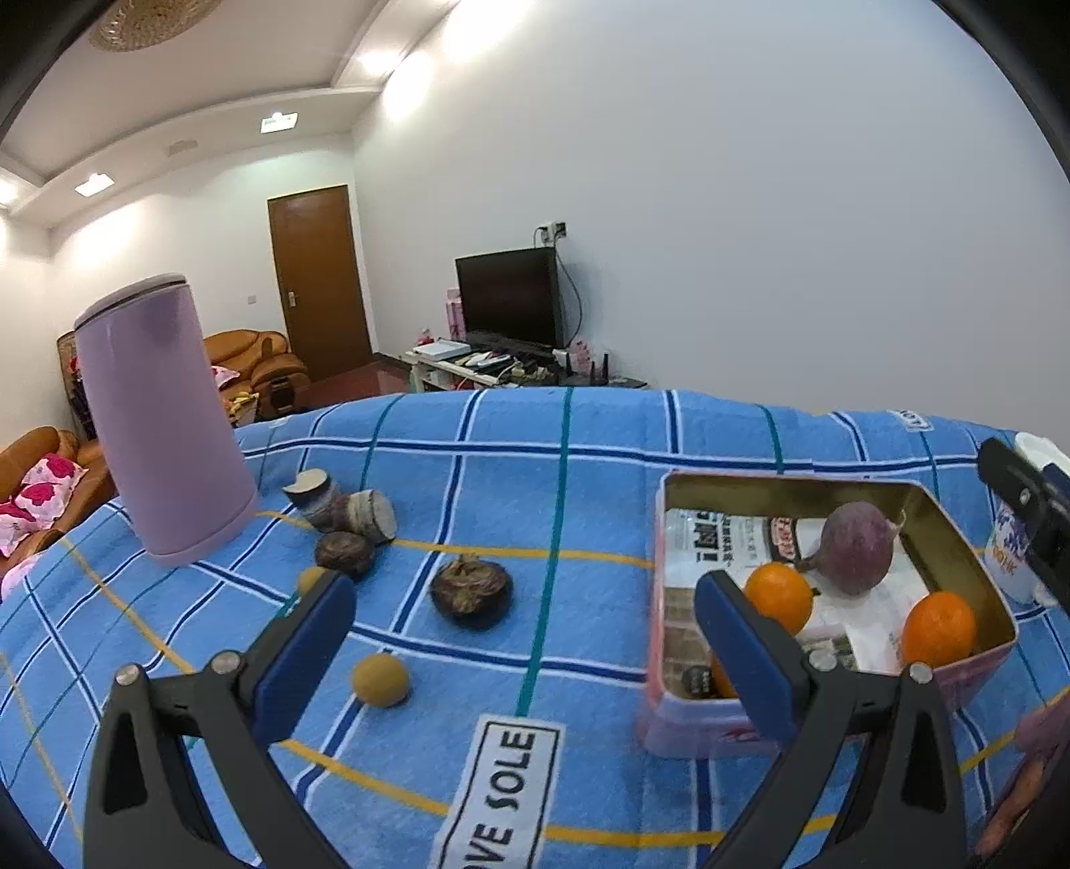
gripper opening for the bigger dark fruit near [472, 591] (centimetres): 4
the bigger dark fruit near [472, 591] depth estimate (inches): 8
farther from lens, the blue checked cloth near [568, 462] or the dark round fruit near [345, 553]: blue checked cloth
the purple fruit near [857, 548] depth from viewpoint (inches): 6
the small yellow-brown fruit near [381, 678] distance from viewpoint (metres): 0.16
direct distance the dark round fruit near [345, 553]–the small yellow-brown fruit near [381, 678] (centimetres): 10
